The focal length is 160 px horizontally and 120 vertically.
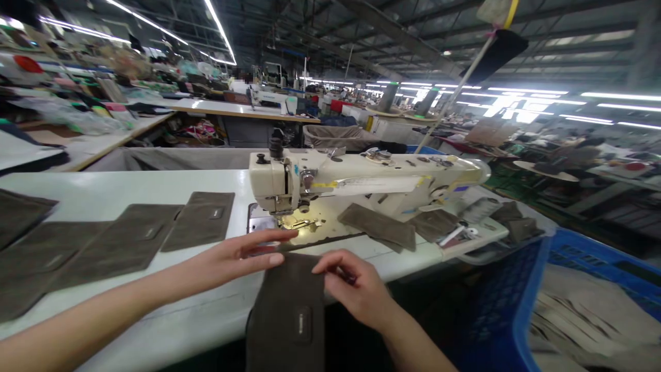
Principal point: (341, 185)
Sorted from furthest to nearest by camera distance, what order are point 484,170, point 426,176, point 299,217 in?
point 484,170, point 299,217, point 426,176

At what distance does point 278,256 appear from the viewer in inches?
7.69

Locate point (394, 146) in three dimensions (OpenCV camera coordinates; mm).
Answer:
(434, -421, 1321)

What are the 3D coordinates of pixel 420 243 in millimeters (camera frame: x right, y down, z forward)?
(187, 187, 386)

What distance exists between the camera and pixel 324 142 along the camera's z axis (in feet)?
4.20

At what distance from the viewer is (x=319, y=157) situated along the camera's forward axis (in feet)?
0.88

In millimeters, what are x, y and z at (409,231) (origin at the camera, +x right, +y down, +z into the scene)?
(169, 154, 404)

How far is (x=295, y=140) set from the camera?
194.3 centimetres

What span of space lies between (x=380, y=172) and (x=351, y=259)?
7.24 inches

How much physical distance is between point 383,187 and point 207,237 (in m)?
0.36

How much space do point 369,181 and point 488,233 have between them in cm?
48.8

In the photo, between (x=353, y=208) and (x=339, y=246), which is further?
(x=353, y=208)

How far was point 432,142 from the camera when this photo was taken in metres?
2.96

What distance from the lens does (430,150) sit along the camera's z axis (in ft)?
5.13

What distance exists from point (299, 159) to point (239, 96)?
2786 mm

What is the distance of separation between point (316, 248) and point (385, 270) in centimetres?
15.3

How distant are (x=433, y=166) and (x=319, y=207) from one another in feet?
1.01

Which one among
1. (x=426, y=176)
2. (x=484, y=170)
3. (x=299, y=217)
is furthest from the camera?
(x=484, y=170)

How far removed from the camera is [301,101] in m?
1.69

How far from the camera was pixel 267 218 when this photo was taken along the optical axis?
0.38m

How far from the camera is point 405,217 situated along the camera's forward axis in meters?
0.46

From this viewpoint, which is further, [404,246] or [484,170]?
[484,170]
